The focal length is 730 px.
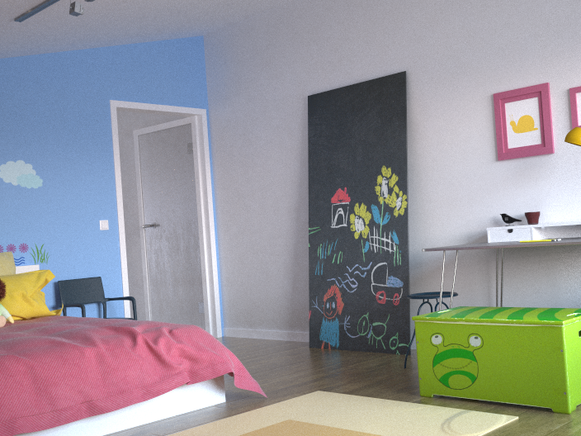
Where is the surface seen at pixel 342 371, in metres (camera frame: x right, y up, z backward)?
(0.33, -0.98, -4.67)

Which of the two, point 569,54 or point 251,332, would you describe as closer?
point 569,54

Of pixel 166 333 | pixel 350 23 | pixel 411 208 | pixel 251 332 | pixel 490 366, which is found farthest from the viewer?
pixel 251 332

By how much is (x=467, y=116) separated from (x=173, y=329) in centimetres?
248

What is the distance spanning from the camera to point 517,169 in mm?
4747

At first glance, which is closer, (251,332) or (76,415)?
(76,415)

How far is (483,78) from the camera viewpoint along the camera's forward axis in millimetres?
4895

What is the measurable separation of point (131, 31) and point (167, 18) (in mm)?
381

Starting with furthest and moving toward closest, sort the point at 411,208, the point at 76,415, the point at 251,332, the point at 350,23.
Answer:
1. the point at 251,332
2. the point at 350,23
3. the point at 411,208
4. the point at 76,415

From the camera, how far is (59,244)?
5.67 meters

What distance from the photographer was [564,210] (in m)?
4.54

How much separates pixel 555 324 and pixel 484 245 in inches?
36.0

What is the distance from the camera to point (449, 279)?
512 cm

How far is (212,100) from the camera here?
6819 millimetres

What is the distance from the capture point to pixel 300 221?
6085mm

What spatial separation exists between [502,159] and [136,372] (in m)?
2.72

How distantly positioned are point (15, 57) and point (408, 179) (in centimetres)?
309

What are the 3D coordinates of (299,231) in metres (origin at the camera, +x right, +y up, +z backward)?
(0.08, -0.11, -6.10)

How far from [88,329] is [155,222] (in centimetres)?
353

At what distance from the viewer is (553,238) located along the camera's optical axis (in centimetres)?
457

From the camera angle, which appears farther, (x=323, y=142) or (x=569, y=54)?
(x=323, y=142)

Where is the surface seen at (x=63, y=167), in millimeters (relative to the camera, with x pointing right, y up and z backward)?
(-1789, 400, -5750)

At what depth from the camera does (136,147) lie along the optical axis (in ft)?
24.2
